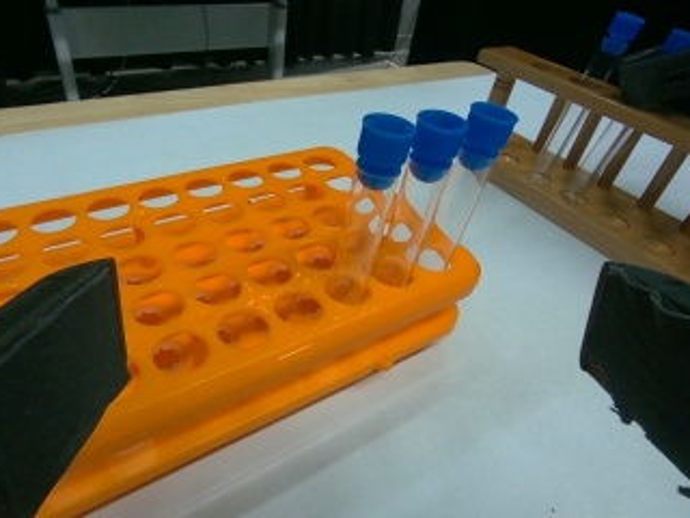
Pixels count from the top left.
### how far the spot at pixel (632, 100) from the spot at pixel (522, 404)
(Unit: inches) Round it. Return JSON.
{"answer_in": 8}

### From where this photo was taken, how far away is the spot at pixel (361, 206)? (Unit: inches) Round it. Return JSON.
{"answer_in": 6}

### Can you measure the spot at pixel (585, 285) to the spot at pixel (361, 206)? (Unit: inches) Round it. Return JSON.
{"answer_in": 8}

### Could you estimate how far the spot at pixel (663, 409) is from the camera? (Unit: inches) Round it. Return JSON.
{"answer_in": 3}

